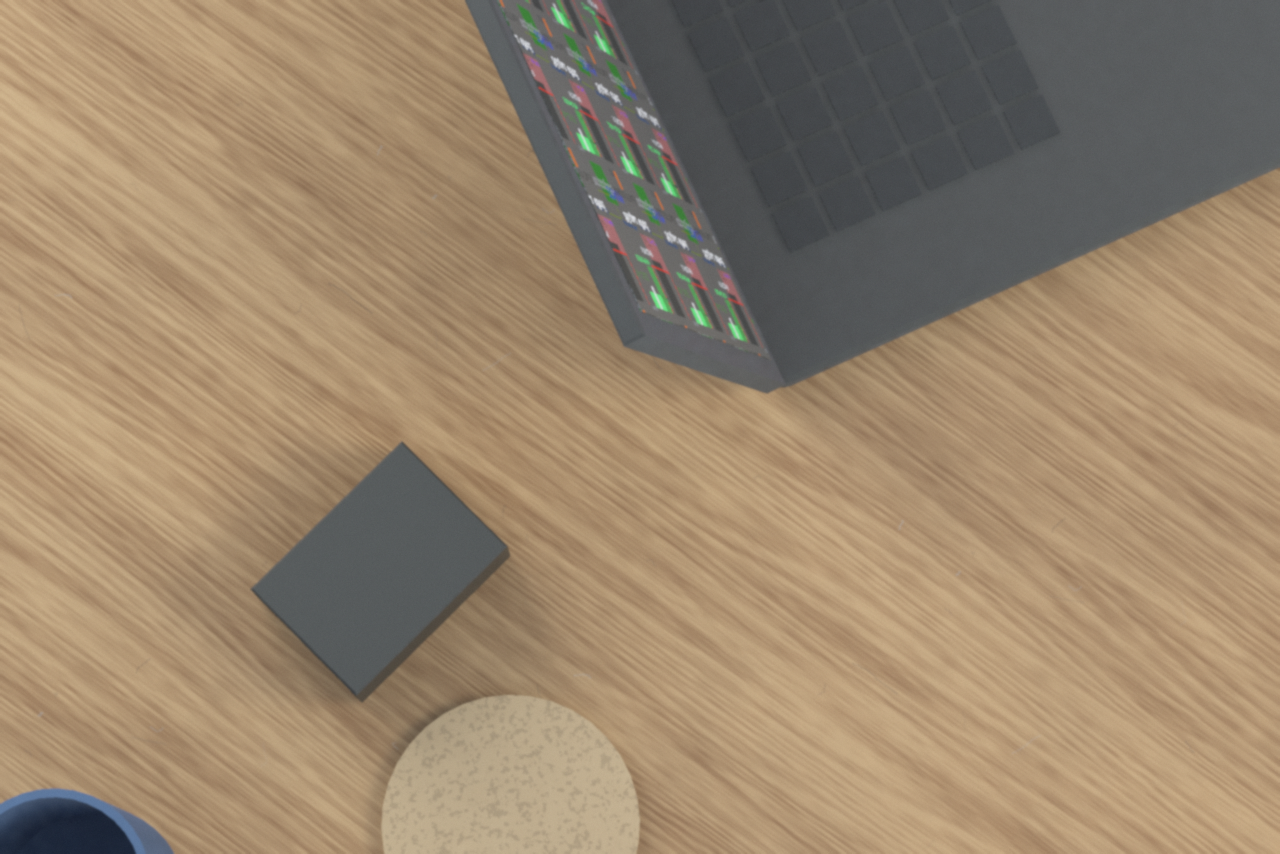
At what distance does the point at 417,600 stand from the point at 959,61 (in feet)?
0.941

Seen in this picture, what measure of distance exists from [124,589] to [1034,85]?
15.24 inches

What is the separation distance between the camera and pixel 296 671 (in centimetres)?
133.2

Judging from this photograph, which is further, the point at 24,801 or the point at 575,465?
the point at 575,465

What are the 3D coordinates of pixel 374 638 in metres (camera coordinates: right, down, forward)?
(-0.096, 0.076, 1.306)

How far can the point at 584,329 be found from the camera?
1.354m

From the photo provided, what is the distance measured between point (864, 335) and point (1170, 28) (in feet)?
0.542

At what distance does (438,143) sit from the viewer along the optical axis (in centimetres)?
136.6

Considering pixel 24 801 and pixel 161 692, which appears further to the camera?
pixel 161 692

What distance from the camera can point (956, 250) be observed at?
1.346 m

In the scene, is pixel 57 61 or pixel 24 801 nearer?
pixel 24 801

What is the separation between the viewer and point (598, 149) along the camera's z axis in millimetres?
1200

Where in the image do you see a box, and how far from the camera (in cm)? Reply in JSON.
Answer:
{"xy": [381, 571], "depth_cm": 131.0}

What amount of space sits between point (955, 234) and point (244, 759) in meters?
0.327

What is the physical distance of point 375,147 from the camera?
1.366m

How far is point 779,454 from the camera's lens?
1345 mm

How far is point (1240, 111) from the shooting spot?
1354 mm

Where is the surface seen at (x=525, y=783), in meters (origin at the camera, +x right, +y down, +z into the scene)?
(-0.042, 0.130, 1.321)
